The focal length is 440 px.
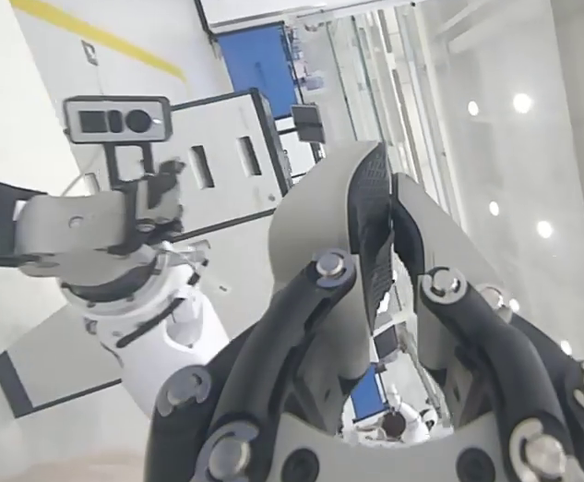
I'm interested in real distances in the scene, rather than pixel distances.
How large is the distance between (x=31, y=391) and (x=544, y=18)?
3.207 m

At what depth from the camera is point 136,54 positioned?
241.6cm

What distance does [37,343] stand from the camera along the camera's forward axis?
4.204 ft

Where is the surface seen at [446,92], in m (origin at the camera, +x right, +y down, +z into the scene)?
(1.525, -1.459, 3.896)

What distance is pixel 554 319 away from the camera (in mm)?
3569

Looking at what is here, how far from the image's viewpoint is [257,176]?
4.128ft

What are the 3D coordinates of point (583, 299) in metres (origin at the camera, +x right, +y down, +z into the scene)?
(2.318, 0.500, 3.131)

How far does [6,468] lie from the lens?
1235 millimetres

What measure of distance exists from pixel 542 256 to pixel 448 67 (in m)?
1.953

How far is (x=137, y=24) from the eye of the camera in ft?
8.252

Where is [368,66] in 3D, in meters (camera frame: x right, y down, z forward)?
(0.787, -1.841, 4.253)

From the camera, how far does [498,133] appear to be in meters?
3.350

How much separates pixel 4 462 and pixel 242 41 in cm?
352.3

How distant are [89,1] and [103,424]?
1.781 metres

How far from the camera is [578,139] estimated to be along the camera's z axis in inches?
101.35

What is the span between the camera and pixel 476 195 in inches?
158.40
